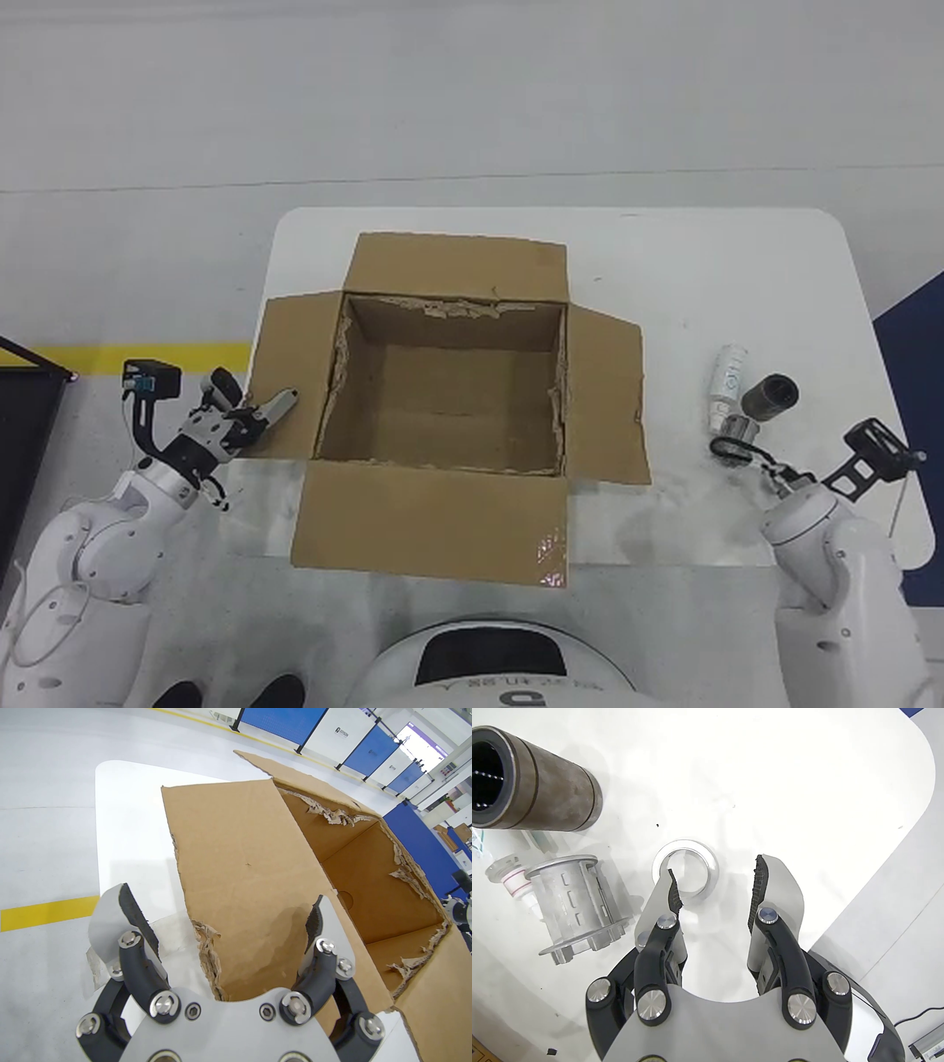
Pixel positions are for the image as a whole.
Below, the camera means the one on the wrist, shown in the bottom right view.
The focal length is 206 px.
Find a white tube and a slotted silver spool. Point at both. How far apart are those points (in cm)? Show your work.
White tube: at (512, 878), depth: about 13.7 cm
Slotted silver spool: at (575, 908), depth: about 12.8 cm
Gap in the image plane: about 5.8 cm
Depth gap = 13.7 - 12.8 = 0.9 cm
Distance = sqrt(gap in the image plane^2 + depth gap^2) = sqrt(5.8^2 + 0.9^2) = 5.9 cm
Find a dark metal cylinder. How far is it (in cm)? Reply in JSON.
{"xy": [536, 784], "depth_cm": 10.3}
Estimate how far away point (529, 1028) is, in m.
0.191
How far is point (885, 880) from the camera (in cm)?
80.1
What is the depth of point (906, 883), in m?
0.800
